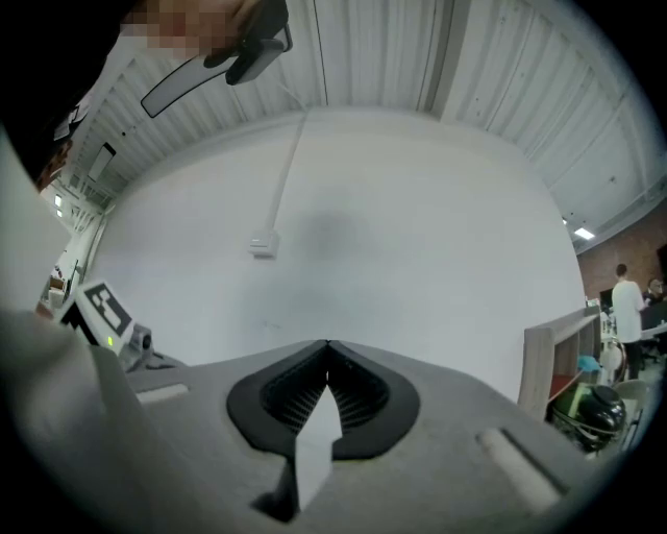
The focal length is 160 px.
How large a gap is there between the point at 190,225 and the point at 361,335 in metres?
0.886

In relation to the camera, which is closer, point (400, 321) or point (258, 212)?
point (400, 321)

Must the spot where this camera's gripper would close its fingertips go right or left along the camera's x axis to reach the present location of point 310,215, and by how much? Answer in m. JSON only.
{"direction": "left", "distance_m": 0.071}

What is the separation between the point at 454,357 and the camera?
35.9 cm

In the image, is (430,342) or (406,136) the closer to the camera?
(430,342)

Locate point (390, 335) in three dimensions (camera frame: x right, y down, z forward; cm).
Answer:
(16.3, 19.7, 40.4)

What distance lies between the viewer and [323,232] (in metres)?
0.522

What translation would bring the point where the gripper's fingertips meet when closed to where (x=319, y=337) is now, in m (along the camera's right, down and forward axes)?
(-0.028, 0.151, 0.314)

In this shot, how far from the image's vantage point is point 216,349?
0.424m

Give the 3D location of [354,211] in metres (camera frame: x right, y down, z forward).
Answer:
(0.082, -0.191, 0.539)

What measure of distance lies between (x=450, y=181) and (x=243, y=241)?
0.907 meters

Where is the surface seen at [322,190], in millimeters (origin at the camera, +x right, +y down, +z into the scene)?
(-36, -292, 582)

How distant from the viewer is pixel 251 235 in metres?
0.547

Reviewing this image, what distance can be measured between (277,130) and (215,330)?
113.8 cm

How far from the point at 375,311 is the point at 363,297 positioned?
53mm

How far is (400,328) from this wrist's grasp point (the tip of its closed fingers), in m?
0.384

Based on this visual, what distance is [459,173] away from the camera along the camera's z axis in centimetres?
57.3

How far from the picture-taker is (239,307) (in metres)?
0.466

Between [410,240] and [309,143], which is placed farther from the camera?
[309,143]

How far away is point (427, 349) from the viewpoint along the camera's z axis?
14.89 inches

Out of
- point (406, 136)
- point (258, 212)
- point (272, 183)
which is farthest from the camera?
point (406, 136)

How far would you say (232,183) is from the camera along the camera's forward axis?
2.170 ft

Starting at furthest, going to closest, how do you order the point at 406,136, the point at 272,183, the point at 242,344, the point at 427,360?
the point at 406,136 > the point at 272,183 > the point at 242,344 > the point at 427,360

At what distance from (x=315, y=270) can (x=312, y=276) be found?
22 millimetres

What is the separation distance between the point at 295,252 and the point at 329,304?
0.200 metres

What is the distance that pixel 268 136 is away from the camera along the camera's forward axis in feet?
2.579

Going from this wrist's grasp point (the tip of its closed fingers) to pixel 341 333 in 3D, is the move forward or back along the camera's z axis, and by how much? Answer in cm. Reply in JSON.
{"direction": "forward", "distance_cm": 31.3}
